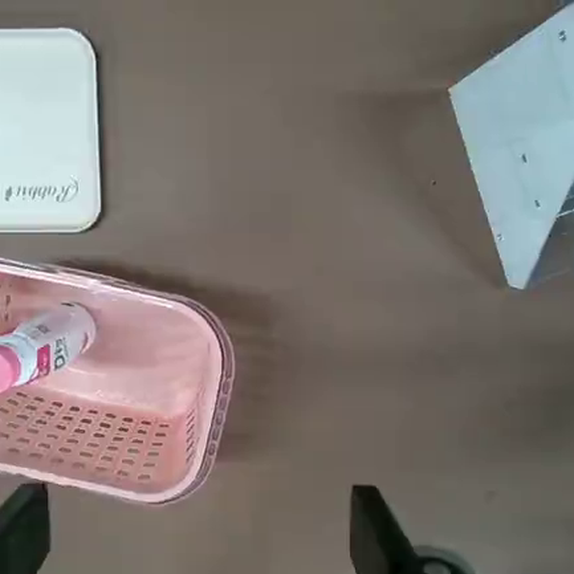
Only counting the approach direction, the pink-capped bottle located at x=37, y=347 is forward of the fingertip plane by 30 cm.
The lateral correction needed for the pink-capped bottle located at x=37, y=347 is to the left.
